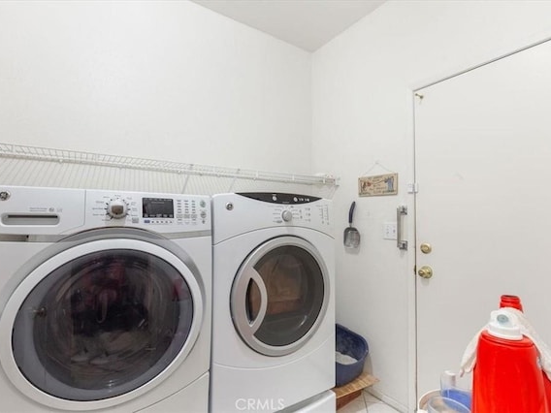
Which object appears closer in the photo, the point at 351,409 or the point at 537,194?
the point at 537,194

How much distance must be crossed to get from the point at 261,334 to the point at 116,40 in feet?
5.80

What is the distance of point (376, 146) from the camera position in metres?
1.83

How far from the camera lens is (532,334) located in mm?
521

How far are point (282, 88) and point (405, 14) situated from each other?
0.92 meters

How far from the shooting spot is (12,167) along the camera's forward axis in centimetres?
127

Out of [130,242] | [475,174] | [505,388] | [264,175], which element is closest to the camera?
[505,388]

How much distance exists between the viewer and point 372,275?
5.93 ft

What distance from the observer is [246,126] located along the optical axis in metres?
2.03

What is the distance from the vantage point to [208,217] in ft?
3.70

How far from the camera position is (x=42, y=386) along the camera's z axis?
815mm

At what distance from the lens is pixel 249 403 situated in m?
1.18

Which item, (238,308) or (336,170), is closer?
(238,308)

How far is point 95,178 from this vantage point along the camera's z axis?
4.84 ft

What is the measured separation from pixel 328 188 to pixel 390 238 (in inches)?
24.9

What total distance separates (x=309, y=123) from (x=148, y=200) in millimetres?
1722

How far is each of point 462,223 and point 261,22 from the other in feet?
6.14

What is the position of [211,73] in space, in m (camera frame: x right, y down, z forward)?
(-0.44, -0.92, 1.87)

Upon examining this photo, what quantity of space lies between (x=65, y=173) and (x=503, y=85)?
85.6 inches

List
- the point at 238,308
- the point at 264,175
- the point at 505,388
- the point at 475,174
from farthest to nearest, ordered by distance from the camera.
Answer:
1. the point at 264,175
2. the point at 475,174
3. the point at 238,308
4. the point at 505,388

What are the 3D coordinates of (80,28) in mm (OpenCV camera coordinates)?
(-1053, -958, 1440)

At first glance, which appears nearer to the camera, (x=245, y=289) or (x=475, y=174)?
(x=245, y=289)

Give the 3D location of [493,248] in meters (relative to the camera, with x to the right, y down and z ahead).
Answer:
(1.00, 0.19, 1.31)
